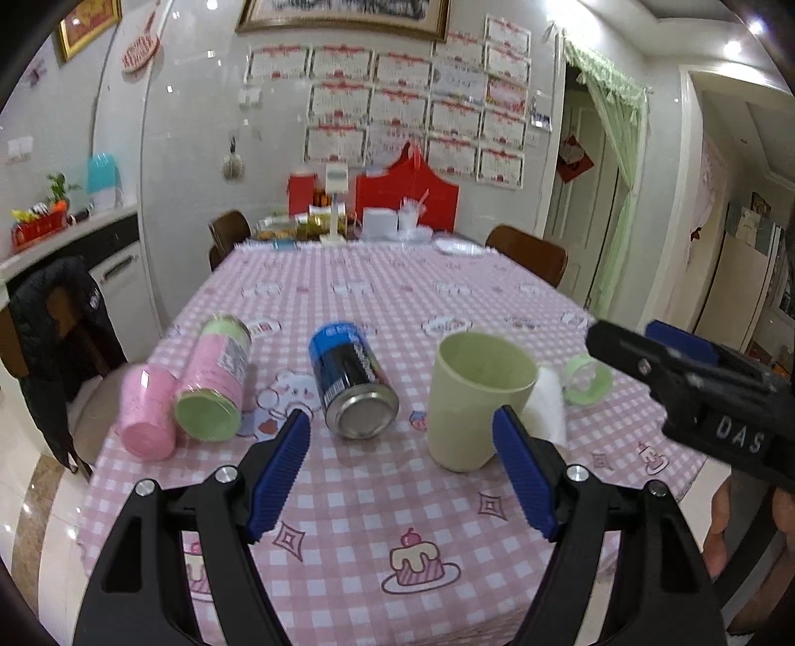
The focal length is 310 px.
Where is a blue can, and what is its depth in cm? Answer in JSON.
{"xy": [357, 395], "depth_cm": 23.9}
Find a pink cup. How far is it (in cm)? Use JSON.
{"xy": [144, 425], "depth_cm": 17.7}
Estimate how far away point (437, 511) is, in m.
0.210
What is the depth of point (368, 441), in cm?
26.9
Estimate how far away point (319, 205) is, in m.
1.146
